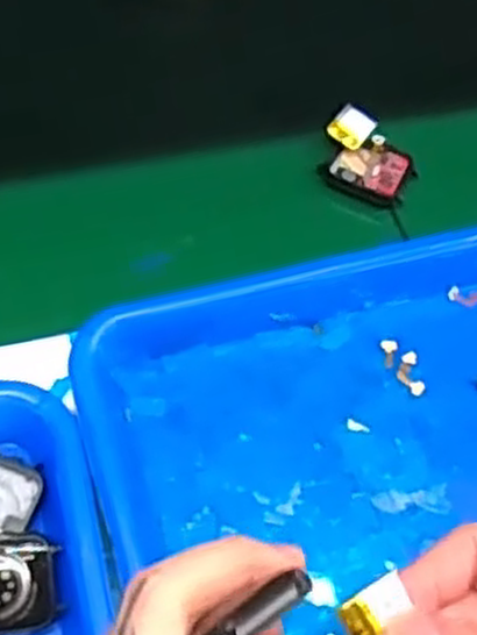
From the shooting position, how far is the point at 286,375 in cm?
42.1

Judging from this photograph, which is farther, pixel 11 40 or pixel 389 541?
pixel 11 40

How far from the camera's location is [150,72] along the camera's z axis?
111.8cm

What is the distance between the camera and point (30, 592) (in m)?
0.346

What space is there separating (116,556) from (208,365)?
102mm

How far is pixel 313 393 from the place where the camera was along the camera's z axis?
0.416m

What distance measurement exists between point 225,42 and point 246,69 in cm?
4.1

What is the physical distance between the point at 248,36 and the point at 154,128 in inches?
6.28

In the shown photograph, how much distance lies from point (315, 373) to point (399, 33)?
347mm

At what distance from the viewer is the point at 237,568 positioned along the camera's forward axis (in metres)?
0.243

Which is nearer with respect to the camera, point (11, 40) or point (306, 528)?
point (306, 528)

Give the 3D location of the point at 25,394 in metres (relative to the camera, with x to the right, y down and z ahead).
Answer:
(-0.088, 0.032, 0.382)

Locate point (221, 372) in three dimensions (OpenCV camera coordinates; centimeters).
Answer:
(-0.8, 2.5, 41.8)

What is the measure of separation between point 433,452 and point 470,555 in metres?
0.127

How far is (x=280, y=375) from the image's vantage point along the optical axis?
420 mm

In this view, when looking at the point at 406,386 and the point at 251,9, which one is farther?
the point at 251,9

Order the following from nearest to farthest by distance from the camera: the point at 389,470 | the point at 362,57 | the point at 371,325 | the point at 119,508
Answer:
the point at 119,508, the point at 389,470, the point at 371,325, the point at 362,57

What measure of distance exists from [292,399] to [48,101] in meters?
0.754

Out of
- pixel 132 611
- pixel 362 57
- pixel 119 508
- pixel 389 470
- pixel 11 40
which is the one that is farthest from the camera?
pixel 11 40

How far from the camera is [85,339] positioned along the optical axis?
0.396 m

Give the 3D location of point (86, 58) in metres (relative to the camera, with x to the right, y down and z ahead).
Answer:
(-0.178, -0.303, 1.084)

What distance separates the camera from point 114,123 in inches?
43.82

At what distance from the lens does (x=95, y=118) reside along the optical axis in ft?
3.609
